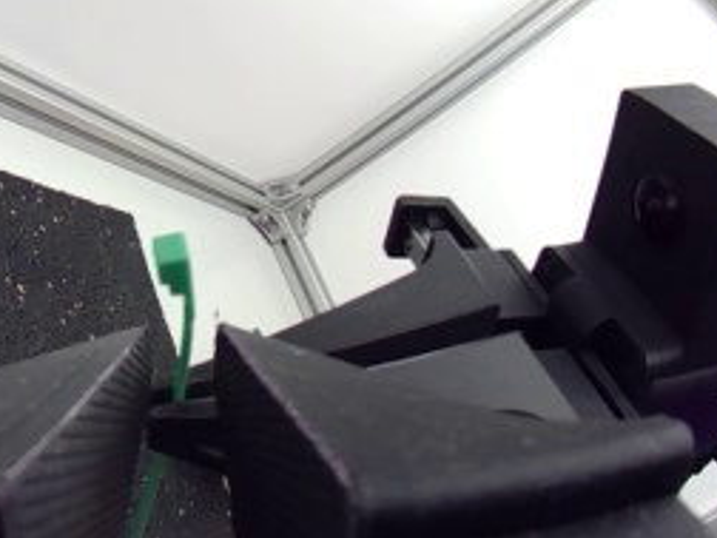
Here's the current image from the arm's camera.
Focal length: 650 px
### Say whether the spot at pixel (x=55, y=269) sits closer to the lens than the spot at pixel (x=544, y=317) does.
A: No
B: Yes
A

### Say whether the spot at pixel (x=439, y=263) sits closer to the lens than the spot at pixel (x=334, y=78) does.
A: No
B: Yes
B

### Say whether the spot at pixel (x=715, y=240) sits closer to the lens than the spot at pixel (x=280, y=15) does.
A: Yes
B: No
A

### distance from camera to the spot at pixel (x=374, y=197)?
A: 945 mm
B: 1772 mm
A

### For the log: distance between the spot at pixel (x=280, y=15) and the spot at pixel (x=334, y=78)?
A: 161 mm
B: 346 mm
A

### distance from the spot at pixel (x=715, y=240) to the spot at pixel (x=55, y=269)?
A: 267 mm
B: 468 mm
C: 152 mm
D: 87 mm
B

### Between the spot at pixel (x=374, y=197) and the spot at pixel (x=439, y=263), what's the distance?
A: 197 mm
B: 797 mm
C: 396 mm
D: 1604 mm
B

